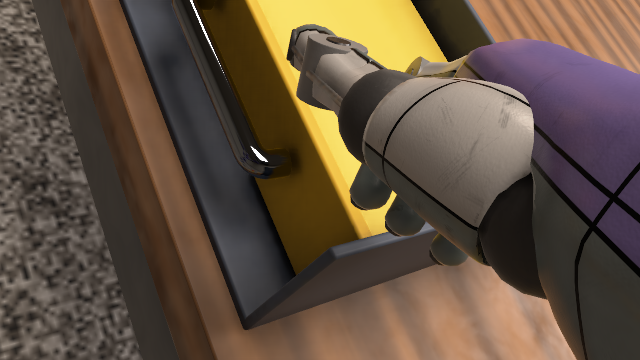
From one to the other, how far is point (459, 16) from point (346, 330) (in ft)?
0.810

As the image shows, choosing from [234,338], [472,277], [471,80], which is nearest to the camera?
[471,80]

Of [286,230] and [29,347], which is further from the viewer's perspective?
[29,347]

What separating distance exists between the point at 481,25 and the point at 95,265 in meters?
0.987

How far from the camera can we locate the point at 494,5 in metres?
0.676

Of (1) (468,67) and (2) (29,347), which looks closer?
(1) (468,67)

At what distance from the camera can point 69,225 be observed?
3.811 ft

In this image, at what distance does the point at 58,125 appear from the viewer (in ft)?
4.155

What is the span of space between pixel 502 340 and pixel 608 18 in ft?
2.202

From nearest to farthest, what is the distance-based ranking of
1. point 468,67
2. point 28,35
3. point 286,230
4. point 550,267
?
point 550,267
point 468,67
point 286,230
point 28,35

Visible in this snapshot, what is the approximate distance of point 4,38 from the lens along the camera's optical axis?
51.69 inches

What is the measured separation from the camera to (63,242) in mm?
1138

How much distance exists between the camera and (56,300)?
107.5cm

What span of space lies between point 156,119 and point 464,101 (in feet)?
0.910

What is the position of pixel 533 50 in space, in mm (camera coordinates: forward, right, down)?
(114, 44, -27)

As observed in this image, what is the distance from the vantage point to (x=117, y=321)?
1110 millimetres

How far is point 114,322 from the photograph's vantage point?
1.107m

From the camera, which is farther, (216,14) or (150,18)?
(150,18)

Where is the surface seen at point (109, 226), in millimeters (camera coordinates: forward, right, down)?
(461, -176, 39)

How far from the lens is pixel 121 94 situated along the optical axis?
0.342m

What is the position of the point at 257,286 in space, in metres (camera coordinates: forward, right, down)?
(0.310, -0.035, 0.060)

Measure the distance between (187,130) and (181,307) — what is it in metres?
0.107
